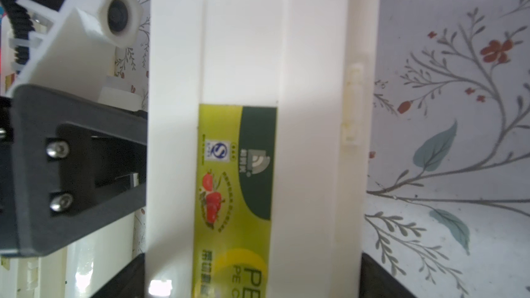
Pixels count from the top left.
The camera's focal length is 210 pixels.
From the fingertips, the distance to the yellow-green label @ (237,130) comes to 2.3 in.
